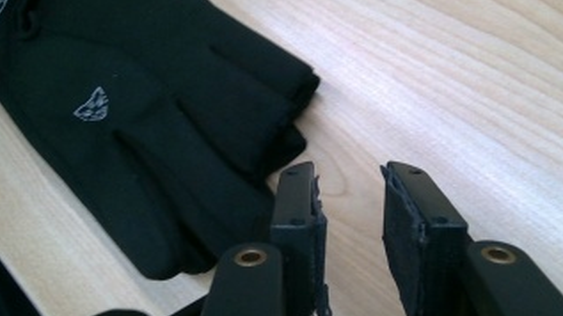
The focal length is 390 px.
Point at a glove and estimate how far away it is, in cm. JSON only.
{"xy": [153, 98], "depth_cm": 16.6}
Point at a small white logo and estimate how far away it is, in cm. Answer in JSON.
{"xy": [91, 110], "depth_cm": 16.5}
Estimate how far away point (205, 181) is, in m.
0.15
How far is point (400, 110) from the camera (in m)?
0.17
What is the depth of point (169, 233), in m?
0.14
